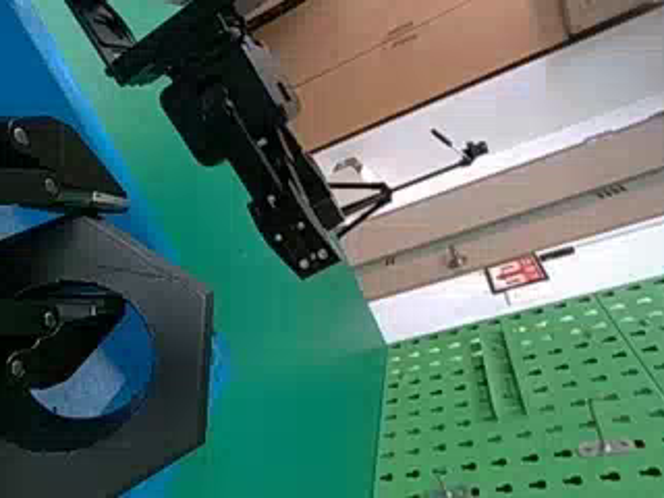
Pixel 235,403 and pixel 623,96: how much farther off is the second one in meters? Answer in a sentence.
Measured from the camera, pixel 623,96 sits behind pixel 235,403 by 2.003 m.
